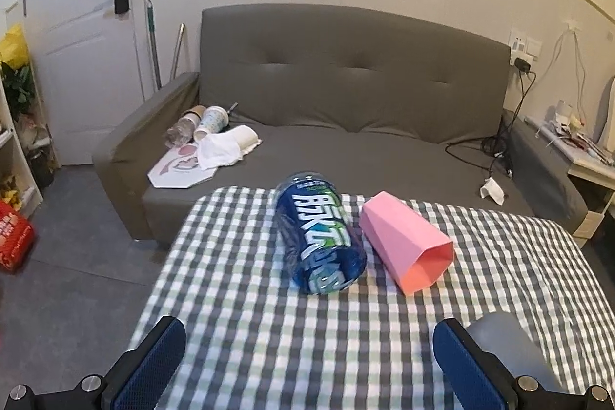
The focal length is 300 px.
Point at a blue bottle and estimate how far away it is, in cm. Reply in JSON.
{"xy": [324, 253], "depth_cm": 23.4}
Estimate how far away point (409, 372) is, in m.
0.221
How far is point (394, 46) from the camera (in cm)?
85.4
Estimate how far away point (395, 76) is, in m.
0.909
